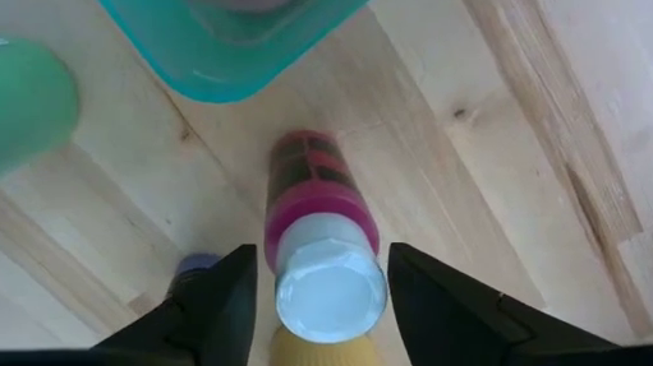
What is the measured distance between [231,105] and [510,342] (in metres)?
0.143

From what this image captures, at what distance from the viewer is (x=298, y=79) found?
17.5cm

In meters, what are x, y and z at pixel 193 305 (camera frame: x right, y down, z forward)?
(-0.022, 0.021, 0.068)

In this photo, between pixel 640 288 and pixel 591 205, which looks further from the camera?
pixel 640 288

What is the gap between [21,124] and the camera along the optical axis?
0.128 metres

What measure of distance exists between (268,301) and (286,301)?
4.90 inches

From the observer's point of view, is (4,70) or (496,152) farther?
(496,152)

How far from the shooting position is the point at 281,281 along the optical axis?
0.096 metres

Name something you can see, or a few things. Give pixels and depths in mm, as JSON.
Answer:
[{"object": "pink-and-dark-banded paint bottle", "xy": [321, 216], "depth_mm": 111}]

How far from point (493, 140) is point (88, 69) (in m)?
0.177

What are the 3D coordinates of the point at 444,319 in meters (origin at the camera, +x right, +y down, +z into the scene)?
(0.022, 0.026, 0.080)

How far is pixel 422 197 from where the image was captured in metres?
0.201

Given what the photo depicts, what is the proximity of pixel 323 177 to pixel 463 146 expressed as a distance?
90 millimetres

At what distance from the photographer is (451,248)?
0.699 ft

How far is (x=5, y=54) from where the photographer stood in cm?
13.3

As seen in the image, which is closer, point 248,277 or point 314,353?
point 248,277

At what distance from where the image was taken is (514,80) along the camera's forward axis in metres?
0.185

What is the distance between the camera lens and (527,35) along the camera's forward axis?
178 mm
